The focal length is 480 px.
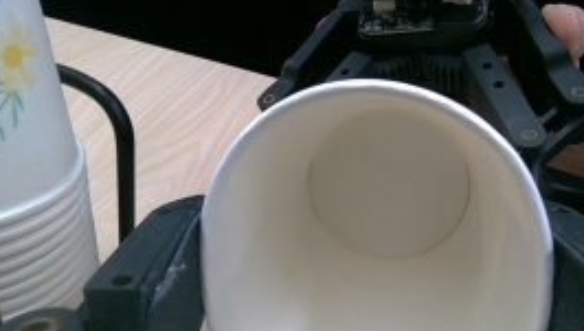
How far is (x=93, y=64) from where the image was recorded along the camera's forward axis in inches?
20.00

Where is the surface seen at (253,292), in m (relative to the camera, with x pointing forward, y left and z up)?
(0.100, 0.008, -0.027)

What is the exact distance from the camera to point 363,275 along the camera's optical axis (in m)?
0.134

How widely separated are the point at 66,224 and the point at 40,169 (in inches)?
0.94

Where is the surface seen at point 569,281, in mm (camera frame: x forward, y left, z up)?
(74, -45, -19)

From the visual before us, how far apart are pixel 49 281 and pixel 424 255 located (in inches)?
4.75

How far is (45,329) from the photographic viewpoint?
0.066 metres

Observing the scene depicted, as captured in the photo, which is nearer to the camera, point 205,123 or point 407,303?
point 407,303

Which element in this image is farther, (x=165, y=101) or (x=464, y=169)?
(x=165, y=101)

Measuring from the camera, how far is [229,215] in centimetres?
9.4

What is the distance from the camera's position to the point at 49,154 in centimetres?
14.4

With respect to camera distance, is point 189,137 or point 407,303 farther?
point 189,137

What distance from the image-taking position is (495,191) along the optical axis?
96 millimetres

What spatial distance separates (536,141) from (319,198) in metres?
0.068

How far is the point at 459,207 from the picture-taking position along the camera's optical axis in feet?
0.418

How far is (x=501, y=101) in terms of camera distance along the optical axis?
0.156 m

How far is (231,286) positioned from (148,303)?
0.027 metres
